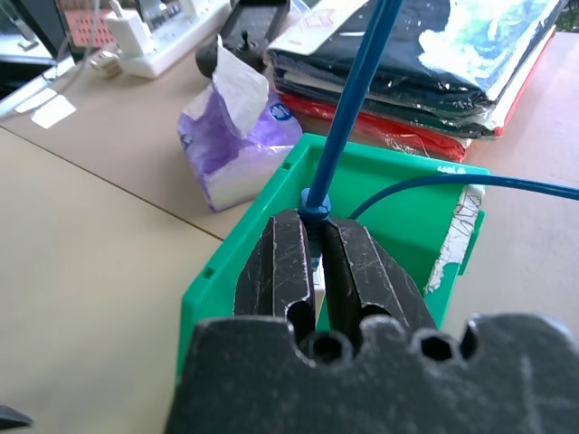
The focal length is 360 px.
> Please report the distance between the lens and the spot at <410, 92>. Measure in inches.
11 in.
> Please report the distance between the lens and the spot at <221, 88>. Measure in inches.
12 in.
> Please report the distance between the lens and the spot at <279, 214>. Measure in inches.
4 in.
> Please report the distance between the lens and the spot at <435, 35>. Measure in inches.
12 in.
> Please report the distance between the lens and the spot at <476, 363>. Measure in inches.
2 in.
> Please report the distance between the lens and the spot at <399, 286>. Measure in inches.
3 in.
